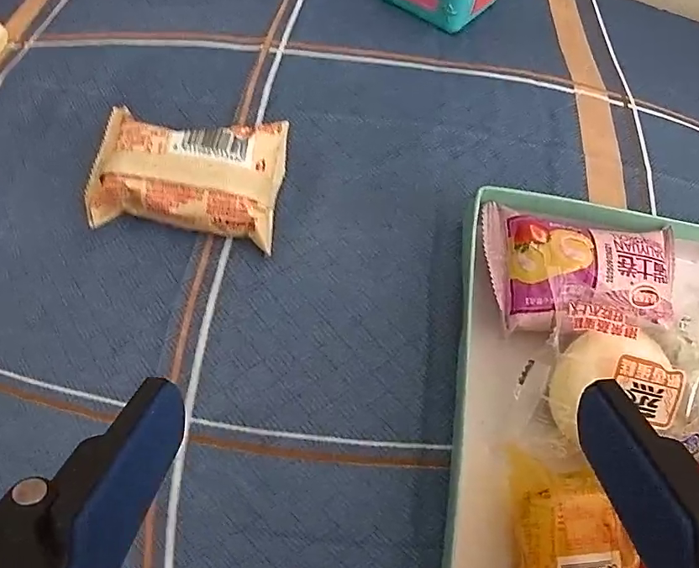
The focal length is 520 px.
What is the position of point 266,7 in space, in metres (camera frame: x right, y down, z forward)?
(-0.059, -0.187, 0.315)

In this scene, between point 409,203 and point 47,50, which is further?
point 47,50

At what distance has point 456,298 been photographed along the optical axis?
0.239 m

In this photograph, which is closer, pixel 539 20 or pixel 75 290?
pixel 75 290

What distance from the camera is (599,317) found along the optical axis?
19.1 cm

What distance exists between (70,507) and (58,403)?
167 millimetres

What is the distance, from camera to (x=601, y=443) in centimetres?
9.5

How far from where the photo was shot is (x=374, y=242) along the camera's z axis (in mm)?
248

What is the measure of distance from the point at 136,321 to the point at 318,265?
0.090 meters

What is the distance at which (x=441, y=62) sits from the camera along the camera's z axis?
302 mm

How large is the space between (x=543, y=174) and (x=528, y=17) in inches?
6.18

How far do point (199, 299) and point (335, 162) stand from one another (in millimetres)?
99

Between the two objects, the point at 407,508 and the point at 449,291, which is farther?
the point at 449,291

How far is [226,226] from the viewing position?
0.762 feet

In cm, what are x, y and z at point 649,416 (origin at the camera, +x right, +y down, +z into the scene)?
(11.5, 5.4, 17.2)

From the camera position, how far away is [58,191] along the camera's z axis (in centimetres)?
24.9

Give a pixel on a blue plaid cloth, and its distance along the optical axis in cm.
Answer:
[380,134], 27.3 cm

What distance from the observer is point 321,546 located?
0.630ft
